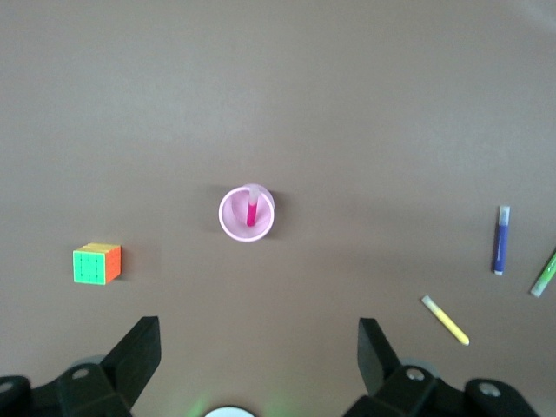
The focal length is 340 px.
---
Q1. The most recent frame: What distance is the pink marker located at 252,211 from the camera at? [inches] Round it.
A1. 24 inches.

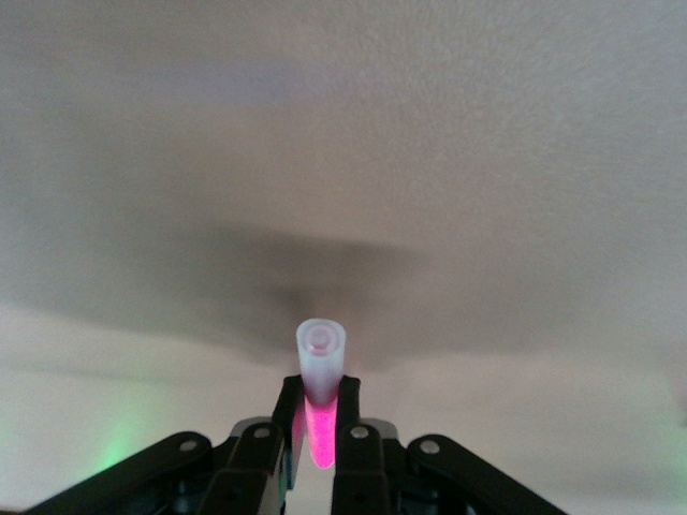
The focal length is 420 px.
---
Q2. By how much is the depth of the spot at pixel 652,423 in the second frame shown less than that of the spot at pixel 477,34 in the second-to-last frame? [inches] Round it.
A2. 15 inches.

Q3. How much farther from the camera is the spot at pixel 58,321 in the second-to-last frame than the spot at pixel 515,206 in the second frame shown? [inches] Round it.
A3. 23 inches.

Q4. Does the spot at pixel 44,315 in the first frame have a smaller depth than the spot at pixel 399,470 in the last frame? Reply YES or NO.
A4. NO.

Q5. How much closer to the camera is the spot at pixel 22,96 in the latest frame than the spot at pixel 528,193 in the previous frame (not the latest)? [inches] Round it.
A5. 21 inches.

